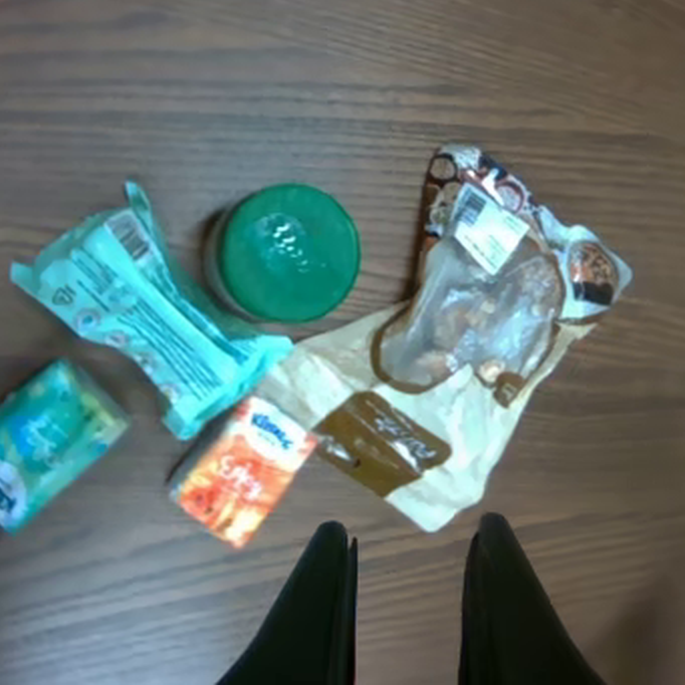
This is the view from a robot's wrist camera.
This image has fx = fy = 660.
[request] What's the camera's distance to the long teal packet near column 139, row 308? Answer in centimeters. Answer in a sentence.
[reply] From the lens, the long teal packet near column 139, row 308 is about 32.8 cm away.
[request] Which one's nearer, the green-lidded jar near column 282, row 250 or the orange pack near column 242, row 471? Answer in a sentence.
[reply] Looking at the green-lidded jar near column 282, row 250 and the orange pack near column 242, row 471, the camera sits closer to the green-lidded jar.
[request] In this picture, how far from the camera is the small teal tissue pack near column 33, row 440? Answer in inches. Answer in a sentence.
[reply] Seen from the camera, the small teal tissue pack near column 33, row 440 lies at a depth of 12.5 in.
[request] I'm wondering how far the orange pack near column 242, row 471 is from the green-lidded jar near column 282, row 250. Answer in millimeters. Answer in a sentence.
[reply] The green-lidded jar near column 282, row 250 and the orange pack near column 242, row 471 sit about 132 mm from each other.
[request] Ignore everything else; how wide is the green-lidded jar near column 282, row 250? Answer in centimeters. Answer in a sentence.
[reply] Width-wise, the green-lidded jar near column 282, row 250 comes in at 6.9 cm.
